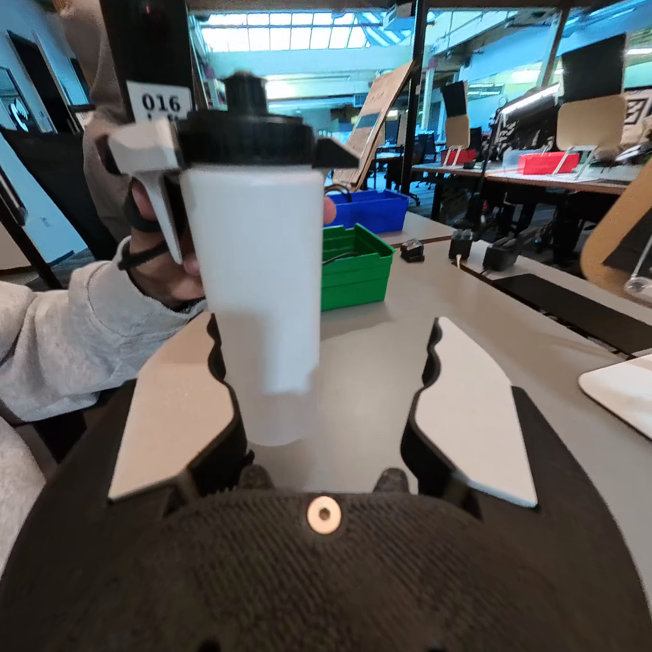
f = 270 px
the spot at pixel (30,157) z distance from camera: 0.807 m.
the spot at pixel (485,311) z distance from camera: 0.484 m.
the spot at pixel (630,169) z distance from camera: 1.680 m.
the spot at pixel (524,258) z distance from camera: 0.663 m.
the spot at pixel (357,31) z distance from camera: 4.953 m.
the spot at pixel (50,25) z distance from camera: 3.783 m.
